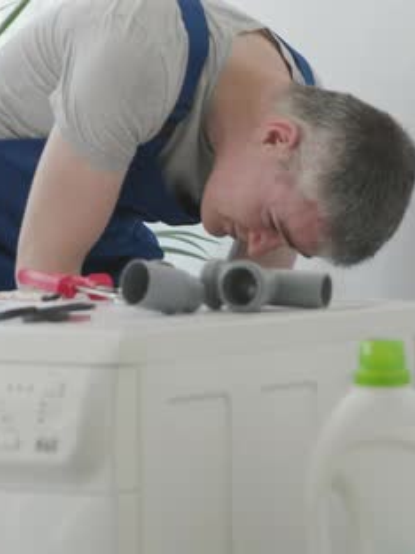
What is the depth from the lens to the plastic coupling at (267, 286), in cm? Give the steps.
Opposite edges: (217, 285), (332, 285)
Physical span across the view: about 14.2 cm
Span in the image = 332 - 217 = 115 px
Focal length: about 2300 px
Depth = focal length * physical span / span in the image = 2300 * 14.2 / 115 = 284.0 cm
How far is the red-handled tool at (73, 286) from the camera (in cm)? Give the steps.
Opposite edges: (17, 282), (114, 287)
Physical span across the view: about 12.7 cm
Span in the image = sqrt((114 - 17)^2 + (287 - 282)^2) = 97 px
Depth = focal length * physical span / span in the image = 2300 * 12.7 / 97 = 301.1 cm
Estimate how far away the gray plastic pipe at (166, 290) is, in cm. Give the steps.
Opposite edges: (120, 276), (203, 297)
Physical span across the view: about 10.4 cm
Span in the image = sqrt((203 - 120)^2 + (297 - 276)^2) = 86 px
Depth = focal length * physical span / span in the image = 2300 * 10.4 / 86 = 278.1 cm
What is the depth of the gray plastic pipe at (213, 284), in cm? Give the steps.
Opposite edges: (216, 259), (211, 309)
Physical span across the view: about 6.2 cm
Span in the image = sqrt((216 - 211)^2 + (309 - 259)^2) = 50 px
Depth = focal length * physical span / span in the image = 2300 * 6.2 / 50 = 285.2 cm
